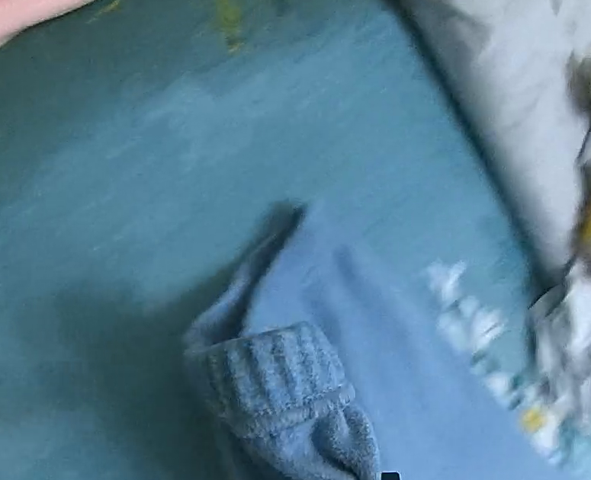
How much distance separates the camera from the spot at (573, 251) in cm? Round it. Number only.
35
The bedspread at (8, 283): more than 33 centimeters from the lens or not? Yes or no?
no
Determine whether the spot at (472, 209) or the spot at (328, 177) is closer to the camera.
spot at (328, 177)
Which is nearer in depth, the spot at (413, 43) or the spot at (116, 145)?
spot at (116, 145)
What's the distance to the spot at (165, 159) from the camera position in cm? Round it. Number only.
26
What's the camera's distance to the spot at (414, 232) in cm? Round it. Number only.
33
